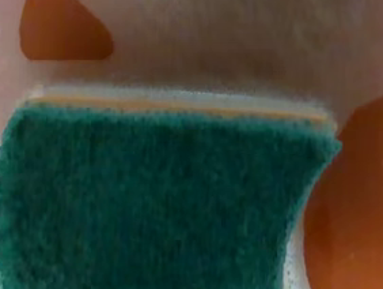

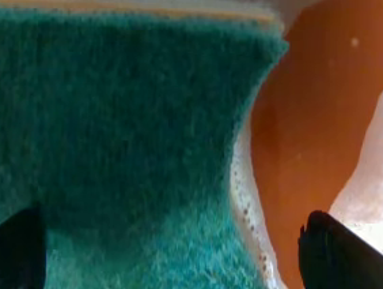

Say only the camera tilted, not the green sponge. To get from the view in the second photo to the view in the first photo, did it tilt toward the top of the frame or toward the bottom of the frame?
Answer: Toward the top of the frame
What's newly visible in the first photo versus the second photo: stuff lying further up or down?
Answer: Up
